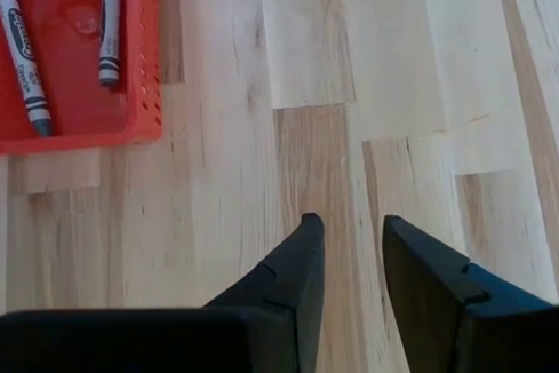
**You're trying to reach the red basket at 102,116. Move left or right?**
Left

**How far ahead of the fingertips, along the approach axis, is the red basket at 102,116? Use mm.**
86 mm

